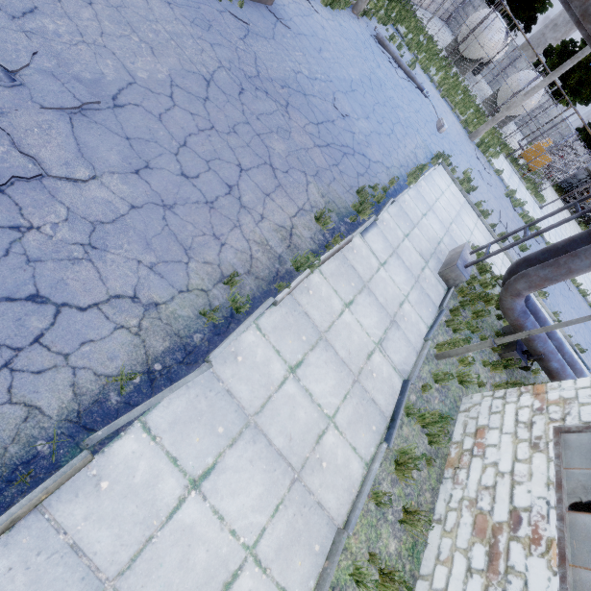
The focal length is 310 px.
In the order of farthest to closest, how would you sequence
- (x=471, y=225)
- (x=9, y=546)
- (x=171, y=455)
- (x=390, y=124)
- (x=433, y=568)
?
1. (x=471, y=225)
2. (x=390, y=124)
3. (x=433, y=568)
4. (x=171, y=455)
5. (x=9, y=546)

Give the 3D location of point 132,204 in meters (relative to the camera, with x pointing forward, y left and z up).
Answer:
(4.33, 2.32, 1.30)

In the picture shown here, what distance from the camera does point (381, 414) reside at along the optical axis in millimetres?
5620

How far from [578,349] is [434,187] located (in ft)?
35.4

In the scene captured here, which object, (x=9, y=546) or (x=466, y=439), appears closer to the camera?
(x=9, y=546)

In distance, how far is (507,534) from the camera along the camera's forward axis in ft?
14.6

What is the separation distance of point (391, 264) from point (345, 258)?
1706 millimetres

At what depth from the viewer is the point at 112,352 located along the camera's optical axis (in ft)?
11.5

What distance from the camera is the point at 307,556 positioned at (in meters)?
3.89

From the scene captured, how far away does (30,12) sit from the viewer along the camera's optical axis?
4551 millimetres

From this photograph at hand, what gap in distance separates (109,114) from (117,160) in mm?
875

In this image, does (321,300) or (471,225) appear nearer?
(321,300)

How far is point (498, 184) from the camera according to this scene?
19099mm

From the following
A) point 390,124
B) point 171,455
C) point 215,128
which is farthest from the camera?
point 390,124

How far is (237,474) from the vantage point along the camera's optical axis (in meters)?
3.78

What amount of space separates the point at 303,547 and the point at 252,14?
1227cm

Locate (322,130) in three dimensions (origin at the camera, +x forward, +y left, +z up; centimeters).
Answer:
(850, -74, 458)

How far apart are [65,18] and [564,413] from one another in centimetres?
1064

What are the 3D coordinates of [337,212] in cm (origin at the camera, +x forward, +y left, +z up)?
(735, -101, 198)

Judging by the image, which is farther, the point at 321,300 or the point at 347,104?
the point at 347,104

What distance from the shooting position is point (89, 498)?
2918 mm

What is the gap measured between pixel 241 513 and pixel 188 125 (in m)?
6.16

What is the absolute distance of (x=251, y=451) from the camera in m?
3.98
